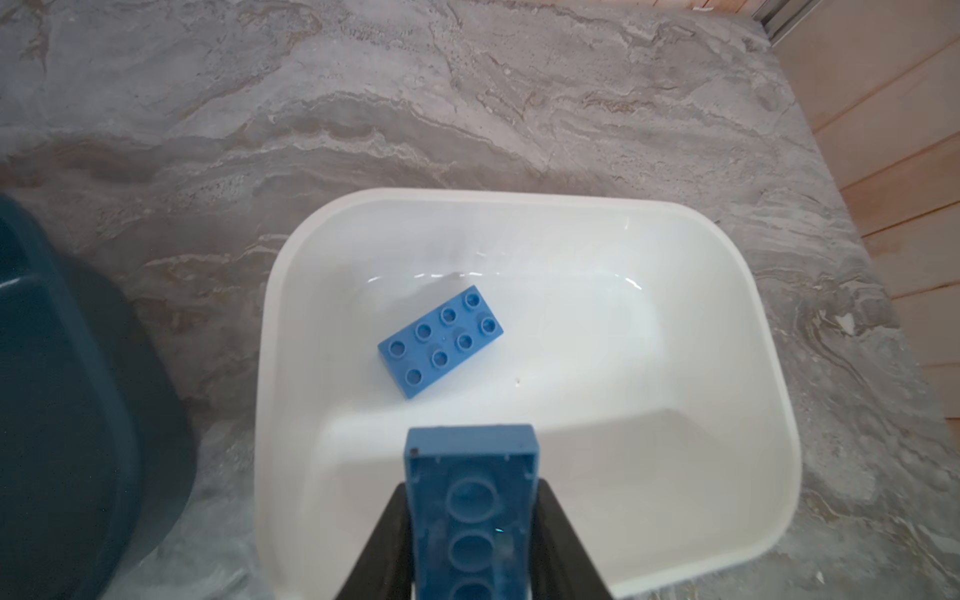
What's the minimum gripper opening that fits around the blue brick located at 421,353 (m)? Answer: Looks like 0.030 metres.
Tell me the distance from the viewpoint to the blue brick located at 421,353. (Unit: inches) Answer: The depth is 6.9 inches.
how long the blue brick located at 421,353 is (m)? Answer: Roughly 0.063 metres.
